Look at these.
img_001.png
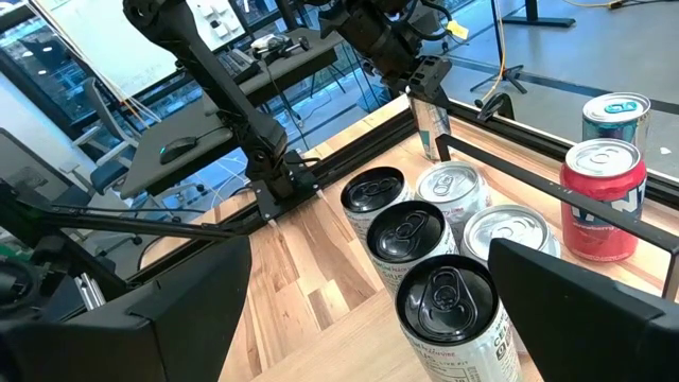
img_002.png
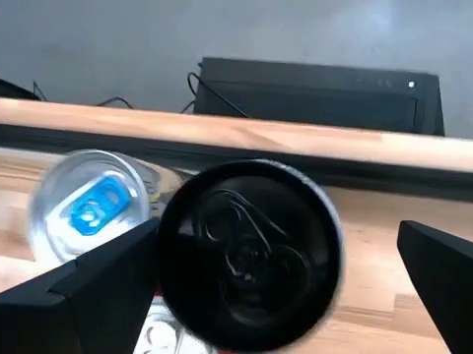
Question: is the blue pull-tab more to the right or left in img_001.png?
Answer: Right.

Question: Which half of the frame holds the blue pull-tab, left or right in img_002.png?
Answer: Left.

